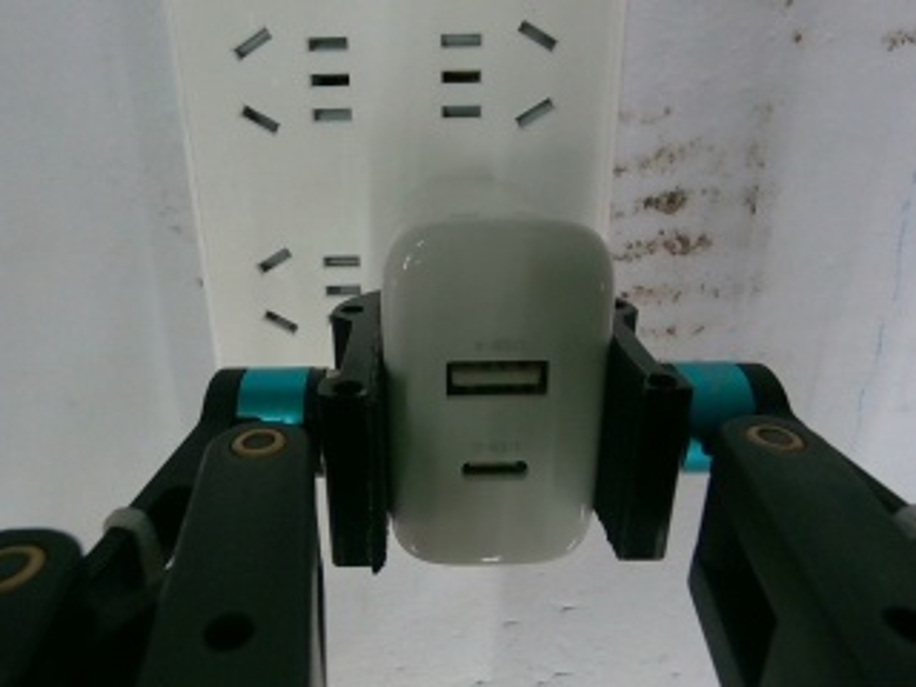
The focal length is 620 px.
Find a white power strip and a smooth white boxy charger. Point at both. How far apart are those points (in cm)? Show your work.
White power strip: at (382, 113), depth: about 12.1 cm
Smooth white boxy charger: at (496, 307), depth: about 8.9 cm
Offset across the image: about 4.4 cm
Depth offset = 12.1 - 8.9 = 3.2 cm
Total distance = sqrt(offset across the image^2 + depth offset^2) = sqrt(4.4^2 + 3.2^2) = 5.4 cm
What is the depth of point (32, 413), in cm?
17.9
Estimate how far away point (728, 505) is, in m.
0.071
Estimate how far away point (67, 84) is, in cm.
14.7
